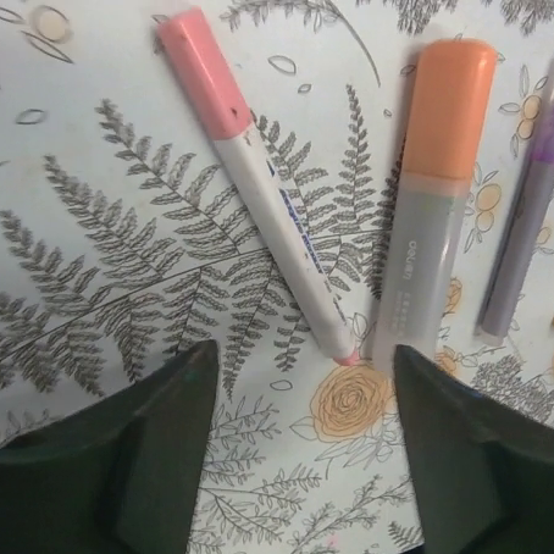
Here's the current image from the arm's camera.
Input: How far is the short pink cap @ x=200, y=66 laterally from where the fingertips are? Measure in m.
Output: Left 0.027 metres.
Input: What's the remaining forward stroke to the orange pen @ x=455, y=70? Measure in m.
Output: Roughly 0.062 metres.
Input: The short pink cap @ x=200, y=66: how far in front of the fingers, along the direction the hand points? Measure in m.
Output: Roughly 0.041 metres.
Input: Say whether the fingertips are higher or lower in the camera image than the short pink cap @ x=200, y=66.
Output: Lower.
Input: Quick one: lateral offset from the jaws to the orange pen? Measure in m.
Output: Right 0.045 metres.
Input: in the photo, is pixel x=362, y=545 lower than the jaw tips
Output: Yes.
